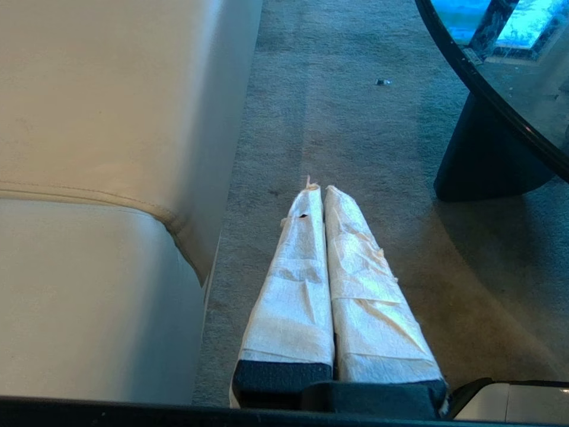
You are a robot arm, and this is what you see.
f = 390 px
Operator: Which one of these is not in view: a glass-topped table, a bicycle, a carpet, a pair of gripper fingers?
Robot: Bicycle
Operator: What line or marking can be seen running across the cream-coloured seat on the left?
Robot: A stitched seam runs across the cream-coloured seat.
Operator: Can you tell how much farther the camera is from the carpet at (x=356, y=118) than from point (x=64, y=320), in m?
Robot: Approximately 0.651 m.
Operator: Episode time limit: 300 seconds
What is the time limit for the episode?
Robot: 300 seconds
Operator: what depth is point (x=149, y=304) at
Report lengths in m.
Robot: Approximately 0.308 m.
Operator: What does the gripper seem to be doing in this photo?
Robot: Pointing over the floor, holding nothing
